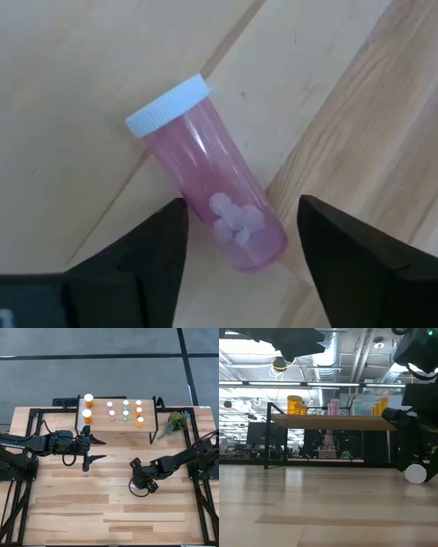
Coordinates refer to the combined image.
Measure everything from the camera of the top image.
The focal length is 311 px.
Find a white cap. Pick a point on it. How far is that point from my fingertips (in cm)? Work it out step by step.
Where the fingertips would meet: pixel (243, 209), depth ≈ 10.9 cm
White cap: pixel (166, 105), depth ≈ 8.0 cm
Forward = object depth − fingertip depth = 8.0 − 10.9 = -2.9 cm
Right of the fingertips ≈ -2.3 cm
Down from the fingertips ≈ -3.2 cm
Distance = √(forward² + right² + down²) = √((-2.9)² + (-2.3)² + (-3.2)²) = 4.9 cm
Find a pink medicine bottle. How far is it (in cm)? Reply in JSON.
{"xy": [210, 187], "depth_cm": 9.6}
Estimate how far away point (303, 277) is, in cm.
12.8
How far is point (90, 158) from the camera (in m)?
0.099
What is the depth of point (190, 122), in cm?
9.2
